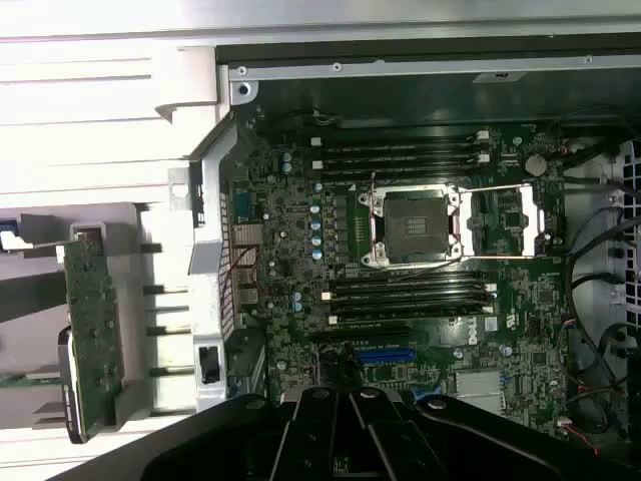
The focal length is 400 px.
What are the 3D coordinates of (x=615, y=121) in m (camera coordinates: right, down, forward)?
(0.274, -0.114, 0.361)

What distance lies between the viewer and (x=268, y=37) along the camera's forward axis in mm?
366

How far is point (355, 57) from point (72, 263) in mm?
248

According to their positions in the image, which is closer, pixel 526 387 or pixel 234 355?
pixel 234 355

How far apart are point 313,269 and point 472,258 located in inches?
5.69

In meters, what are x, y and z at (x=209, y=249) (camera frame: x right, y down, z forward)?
(-0.061, 0.002, 0.218)

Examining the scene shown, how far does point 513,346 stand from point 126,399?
1.168ft

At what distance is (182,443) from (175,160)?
13.01 inches

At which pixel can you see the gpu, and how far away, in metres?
(91, 322), 0.310 metres

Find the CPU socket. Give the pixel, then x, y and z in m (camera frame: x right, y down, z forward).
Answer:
(410, 226), at (0.082, -0.016, 0.358)

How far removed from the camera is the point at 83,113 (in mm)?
366

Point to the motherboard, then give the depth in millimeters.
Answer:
[289,250], 358 millimeters

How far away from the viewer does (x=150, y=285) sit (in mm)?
374

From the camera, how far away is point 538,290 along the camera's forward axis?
1.201 feet

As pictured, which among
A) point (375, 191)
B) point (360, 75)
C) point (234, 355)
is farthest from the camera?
point (375, 191)

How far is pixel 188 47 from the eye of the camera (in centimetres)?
20.3

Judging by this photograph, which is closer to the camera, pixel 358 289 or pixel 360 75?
pixel 360 75

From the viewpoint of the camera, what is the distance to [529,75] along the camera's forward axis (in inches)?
8.91

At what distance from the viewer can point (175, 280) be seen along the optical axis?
14.75 inches

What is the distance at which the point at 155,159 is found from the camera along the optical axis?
0.37m
